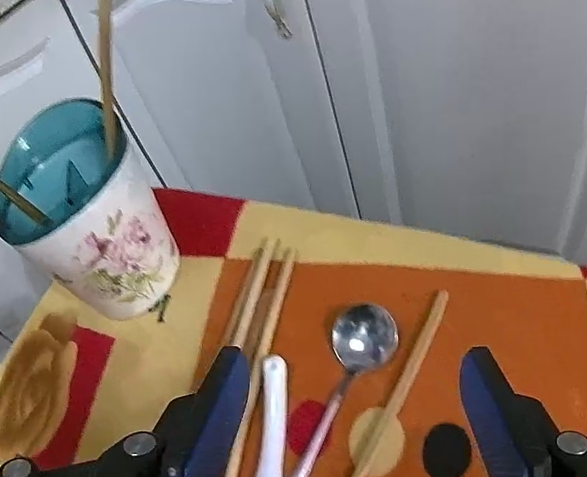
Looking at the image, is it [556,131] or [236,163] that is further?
[236,163]

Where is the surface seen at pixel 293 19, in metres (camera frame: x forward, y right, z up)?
(0.518, -0.006, 0.279)

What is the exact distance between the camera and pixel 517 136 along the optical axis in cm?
51.4

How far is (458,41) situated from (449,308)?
1.124 ft

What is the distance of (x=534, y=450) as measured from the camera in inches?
2.68

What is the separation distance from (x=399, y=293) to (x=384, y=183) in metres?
0.44

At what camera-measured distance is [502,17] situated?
40.2cm

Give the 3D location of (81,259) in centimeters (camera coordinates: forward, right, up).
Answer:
(27.2, -14.2, -1.4)

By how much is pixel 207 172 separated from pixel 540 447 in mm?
845

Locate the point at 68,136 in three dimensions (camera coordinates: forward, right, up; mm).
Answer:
(324, -186, 82)

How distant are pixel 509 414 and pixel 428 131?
549mm

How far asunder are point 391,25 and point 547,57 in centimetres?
18.6

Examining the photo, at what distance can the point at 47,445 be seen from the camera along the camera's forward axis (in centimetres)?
27.9

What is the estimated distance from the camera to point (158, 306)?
33.7 cm

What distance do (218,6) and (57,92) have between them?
0.35m

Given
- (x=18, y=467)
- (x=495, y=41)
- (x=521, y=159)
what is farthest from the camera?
(x=521, y=159)

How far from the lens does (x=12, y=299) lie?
0.65 m

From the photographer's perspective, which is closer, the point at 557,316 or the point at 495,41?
the point at 557,316

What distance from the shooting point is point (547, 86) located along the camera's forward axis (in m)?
0.44

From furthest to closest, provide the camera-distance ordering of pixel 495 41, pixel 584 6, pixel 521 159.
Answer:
pixel 521 159 > pixel 495 41 > pixel 584 6

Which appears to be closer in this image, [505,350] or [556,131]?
[505,350]

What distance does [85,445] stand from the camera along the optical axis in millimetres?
272

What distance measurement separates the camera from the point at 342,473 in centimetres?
21.9
